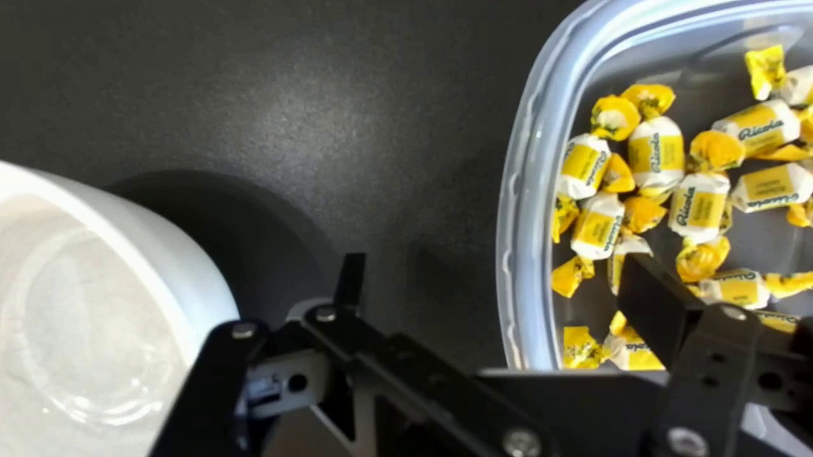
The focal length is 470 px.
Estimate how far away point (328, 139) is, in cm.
20.3
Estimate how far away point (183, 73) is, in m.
0.20
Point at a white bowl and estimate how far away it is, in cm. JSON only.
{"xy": [184, 264], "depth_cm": 15.2}
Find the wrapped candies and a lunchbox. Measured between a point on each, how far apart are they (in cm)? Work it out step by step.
Wrapped candies: at (657, 152), depth ≈ 18.6 cm
Lunchbox: at (524, 209), depth ≈ 16.5 cm
Difference across the image ≈ 6.3 cm
Depth difference = 18.6 - 16.5 = 2.1 cm
Distance = √(difference across the image² + depth difference²) = √(6.3² + 2.1²) = 6.6 cm
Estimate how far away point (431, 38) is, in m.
0.19
